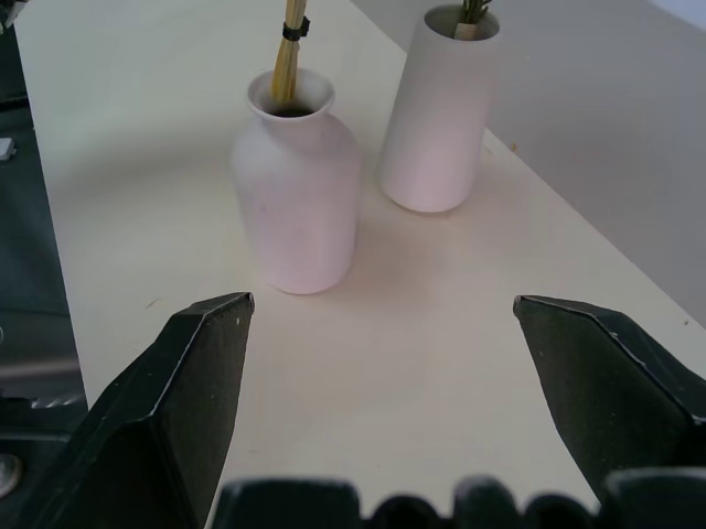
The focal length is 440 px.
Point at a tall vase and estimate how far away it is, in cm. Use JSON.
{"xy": [435, 109], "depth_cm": 29.5}
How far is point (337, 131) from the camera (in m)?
0.243
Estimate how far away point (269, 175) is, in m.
0.234
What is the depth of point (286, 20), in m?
0.203
